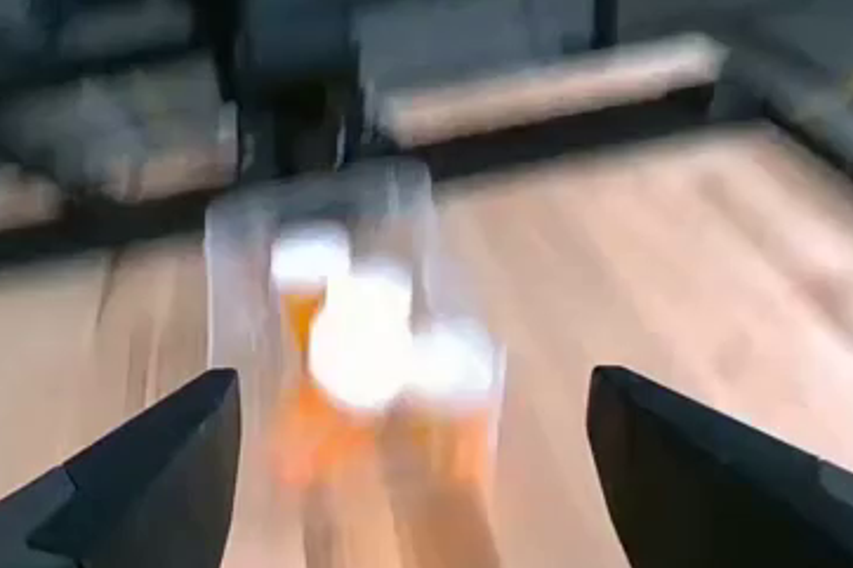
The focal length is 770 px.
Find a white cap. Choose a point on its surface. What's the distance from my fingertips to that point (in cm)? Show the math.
Where the fingertips would meet: pixel (426, 395), depth ~ 10.9 cm
White cap: pixel (314, 246), depth ~ 44.6 cm
Forward = object depth - fingertip depth = 44.6 - 10.9 = 33.7 cm
Right of the fingertips ~ -3.3 cm
Down from the fingertips ~ -3.0 cm
Total distance = sqrt(forward**2 + right**2 + down**2) = sqrt(33.7**2 + (-3.3)**2 + (-3.0)**2) = 34.0 cm
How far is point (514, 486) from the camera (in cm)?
37.8
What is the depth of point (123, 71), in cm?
91.0
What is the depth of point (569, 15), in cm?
337.7
